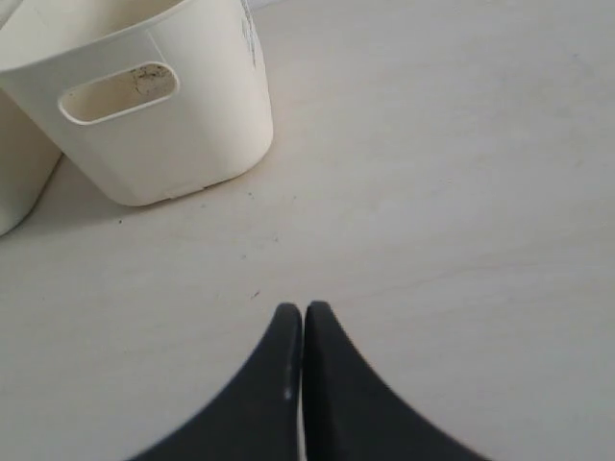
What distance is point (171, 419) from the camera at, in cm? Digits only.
25.8
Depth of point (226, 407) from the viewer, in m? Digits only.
0.072
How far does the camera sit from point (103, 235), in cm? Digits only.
38.8
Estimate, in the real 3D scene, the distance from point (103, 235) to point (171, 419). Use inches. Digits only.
7.3
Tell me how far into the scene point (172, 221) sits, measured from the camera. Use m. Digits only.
0.374
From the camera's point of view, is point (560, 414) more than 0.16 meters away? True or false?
true
